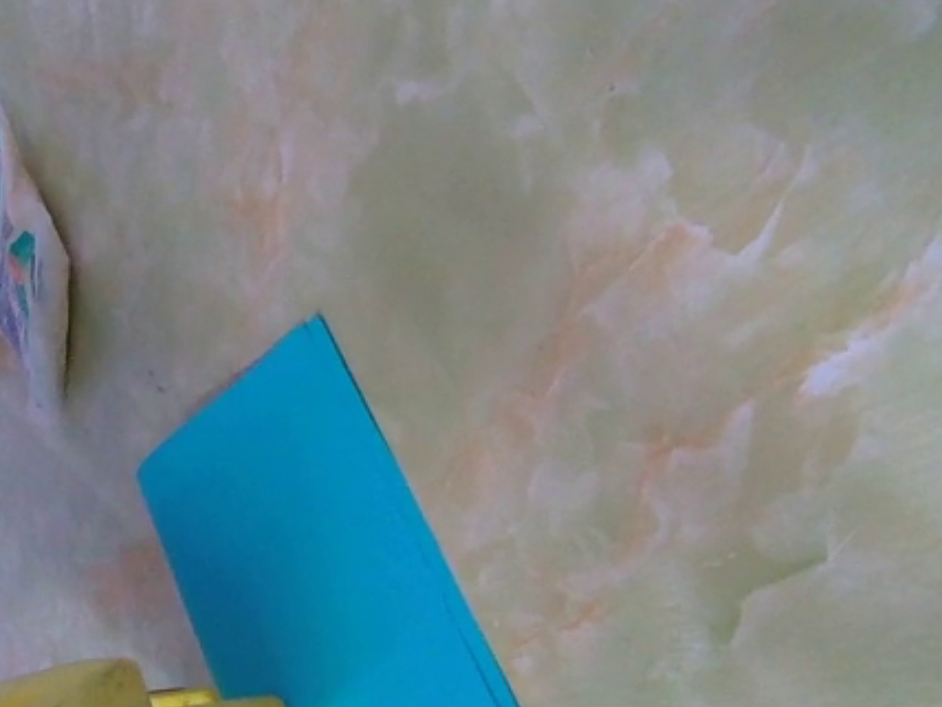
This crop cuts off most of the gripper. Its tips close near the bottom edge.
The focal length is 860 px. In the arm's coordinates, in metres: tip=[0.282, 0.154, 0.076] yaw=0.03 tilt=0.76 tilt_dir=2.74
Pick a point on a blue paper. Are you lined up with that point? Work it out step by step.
Blue paper: at (322, 602)
Where the gripper would land if lowered straight down: (823, 528)
Gap right in the image: about -0.130 m
Gap up in the image: about -0.044 m
Image right, in the arm's axes = (cos(yaw), sin(yaw)) = (cos(0.03), sin(0.03)) = (1.000, 0.030)
Image up, in the arm's axes = (-sin(yaw), cos(yaw)) = (-0.030, 1.000)
Move = gap right * image right + gap up * image up = -0.130 * (1.000, 0.030) + (-0.044) * (-0.030, 1.000) = (-0.129, -0.048) m
Goal = tip + move = (0.282, 0.154) + (-0.129, -0.048) = (0.153, 0.106) m
Length of the move = sqrt((-0.129)^2 + (-0.048)^2) = 0.138 m
Lined up (within 0.02 m)? 0.138 >= 0.02, so no
